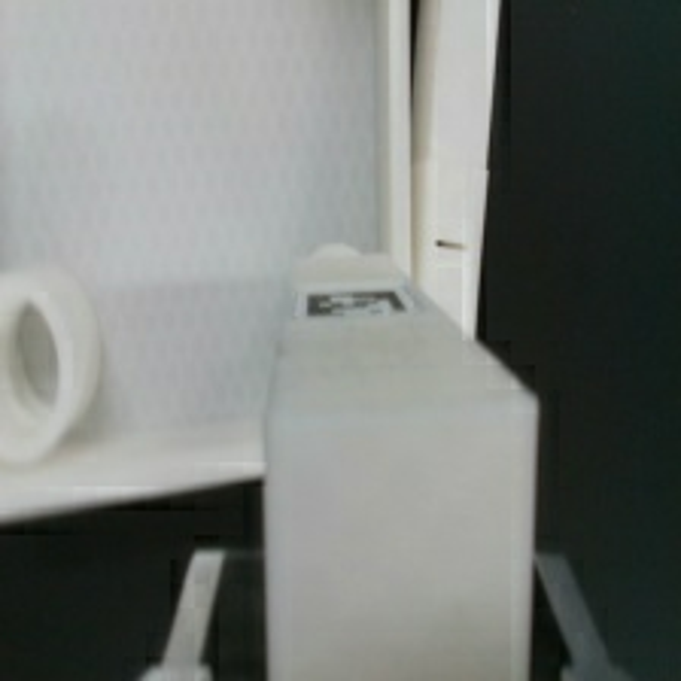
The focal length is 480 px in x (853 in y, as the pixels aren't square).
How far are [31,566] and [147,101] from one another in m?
0.11

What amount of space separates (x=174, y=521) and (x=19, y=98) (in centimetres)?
10.2

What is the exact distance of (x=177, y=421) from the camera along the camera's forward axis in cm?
18.3

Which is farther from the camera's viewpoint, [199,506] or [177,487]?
[199,506]

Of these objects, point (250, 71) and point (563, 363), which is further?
point (563, 363)

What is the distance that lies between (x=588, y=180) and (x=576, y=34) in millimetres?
33

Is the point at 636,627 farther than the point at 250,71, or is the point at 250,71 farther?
the point at 636,627

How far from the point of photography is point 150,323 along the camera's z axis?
0.18m

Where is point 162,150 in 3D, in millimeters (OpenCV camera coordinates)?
(-66, -38, 175)

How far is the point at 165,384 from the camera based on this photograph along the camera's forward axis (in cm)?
18.1

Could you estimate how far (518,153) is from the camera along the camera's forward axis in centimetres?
19.2

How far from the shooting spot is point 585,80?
19.3 centimetres

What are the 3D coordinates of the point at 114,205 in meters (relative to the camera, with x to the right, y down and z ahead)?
(-0.084, -0.026, 0.175)

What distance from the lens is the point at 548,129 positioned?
0.632ft

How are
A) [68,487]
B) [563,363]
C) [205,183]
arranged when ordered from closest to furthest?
[68,487]
[205,183]
[563,363]

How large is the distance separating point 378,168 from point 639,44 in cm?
11.3

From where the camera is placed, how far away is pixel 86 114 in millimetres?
172

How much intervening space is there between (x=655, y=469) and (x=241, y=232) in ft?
0.60

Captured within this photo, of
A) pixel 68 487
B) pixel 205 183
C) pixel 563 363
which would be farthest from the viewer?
pixel 563 363

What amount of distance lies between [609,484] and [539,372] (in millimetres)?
43

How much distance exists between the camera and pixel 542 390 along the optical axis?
0.20 metres

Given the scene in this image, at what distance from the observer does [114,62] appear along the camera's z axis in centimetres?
17.1

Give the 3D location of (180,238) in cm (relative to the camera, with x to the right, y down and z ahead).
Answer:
(-6.1, -2.0, 17.8)
